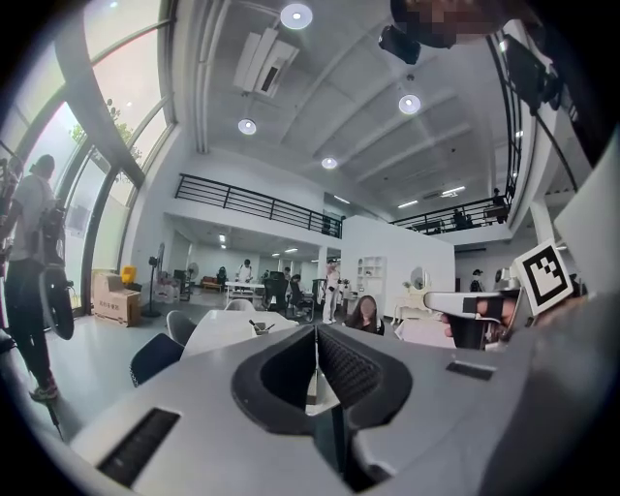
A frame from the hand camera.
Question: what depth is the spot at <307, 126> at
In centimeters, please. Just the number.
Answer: 405

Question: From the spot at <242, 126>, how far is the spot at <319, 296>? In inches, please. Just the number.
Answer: 215

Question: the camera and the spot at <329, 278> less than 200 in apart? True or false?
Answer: True

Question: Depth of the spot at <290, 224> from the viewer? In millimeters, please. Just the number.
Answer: 4757

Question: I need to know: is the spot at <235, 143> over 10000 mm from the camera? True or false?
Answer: False

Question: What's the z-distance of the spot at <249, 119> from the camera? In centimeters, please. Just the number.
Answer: 295

